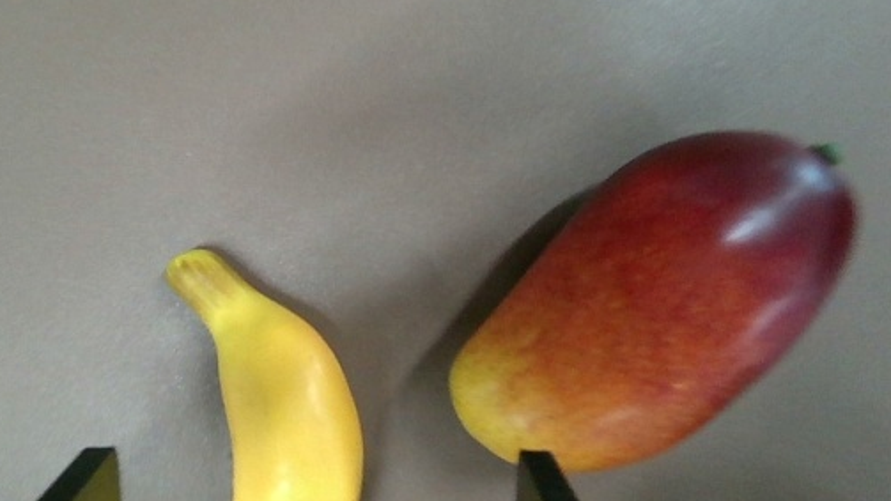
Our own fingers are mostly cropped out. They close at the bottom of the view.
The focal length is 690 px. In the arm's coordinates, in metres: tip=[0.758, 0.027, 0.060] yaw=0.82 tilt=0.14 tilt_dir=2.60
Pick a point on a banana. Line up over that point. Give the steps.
Banana: pixel (282, 454)
Spot straight below the gripper: (329, 450)
Error right in the image ≈ -0.013 m
Error up in the image ≈ 0.000 m
Image right, in the arm's axes = (cos(yaw), sin(yaw)) = (cos(0.82), sin(0.82)) = (0.682, 0.731)
Image up, in the arm's axes = (-sin(yaw), cos(yaw)) = (-0.731, 0.682)
Move = error right · image right + error up · image up = -0.013 · (0.682, 0.731) + 0.000 · (-0.731, 0.682) = (-0.009, -0.010) m
Target = tip + move = (0.758, 0.027) + (-0.009, -0.010) = (0.749, 0.017) m
Length of the move = √((-0.009)² + (-0.010)²) = 0.013 m
Lined up to begin with (within 0.02 m)? 0.013 < 0.02, so yes
